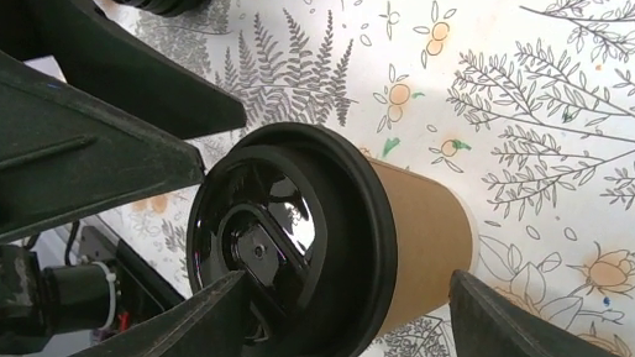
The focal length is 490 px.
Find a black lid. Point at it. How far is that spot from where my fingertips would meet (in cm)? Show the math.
Where the fingertips would meet: pixel (348, 284), depth ~ 14.9 cm
Black lid: pixel (293, 210), depth ~ 14.7 cm
Forward = object depth - fingertip depth = 14.7 - 14.9 = -0.2 cm
Right of the fingertips ~ -1.6 cm
Down from the fingertips ~ -2.2 cm
Straight-line distance = sqrt(forward**2 + right**2 + down**2) = sqrt((-0.2)**2 + (-1.6)**2 + (-2.2)**2) = 2.7 cm
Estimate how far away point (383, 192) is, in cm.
14.7
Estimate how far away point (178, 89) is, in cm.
22.3
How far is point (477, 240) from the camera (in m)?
0.225
